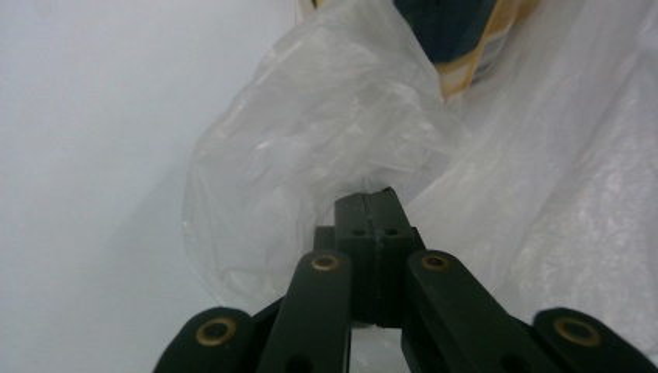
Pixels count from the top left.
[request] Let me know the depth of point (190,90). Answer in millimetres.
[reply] The camera is 179 millimetres from point (190,90).
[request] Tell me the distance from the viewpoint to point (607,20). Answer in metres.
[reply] Estimated at 0.192 metres.
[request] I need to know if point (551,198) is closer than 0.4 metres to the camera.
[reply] Yes
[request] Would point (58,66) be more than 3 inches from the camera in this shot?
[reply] Yes
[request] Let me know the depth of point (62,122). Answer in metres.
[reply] Estimated at 0.175 metres.
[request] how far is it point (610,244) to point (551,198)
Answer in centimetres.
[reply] approx 3.1 centimetres
